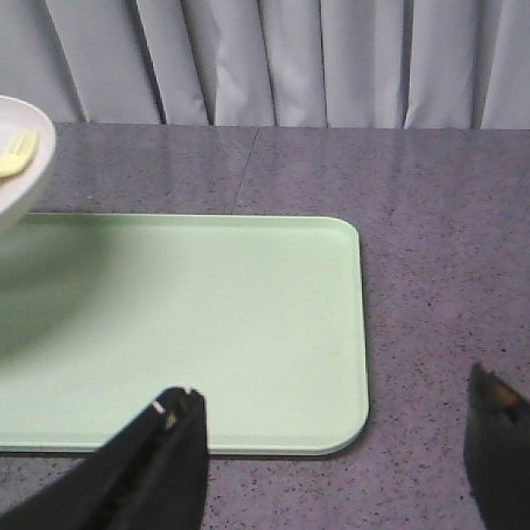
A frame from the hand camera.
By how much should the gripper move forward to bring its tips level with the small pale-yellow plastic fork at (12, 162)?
About 13.4in
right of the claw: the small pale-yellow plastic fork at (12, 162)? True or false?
False
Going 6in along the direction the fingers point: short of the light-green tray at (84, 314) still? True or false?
True
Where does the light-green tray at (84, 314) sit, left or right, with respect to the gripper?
Left
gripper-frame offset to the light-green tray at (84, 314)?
Left by 7.5in, down by 4.9in, forward by 12.4in
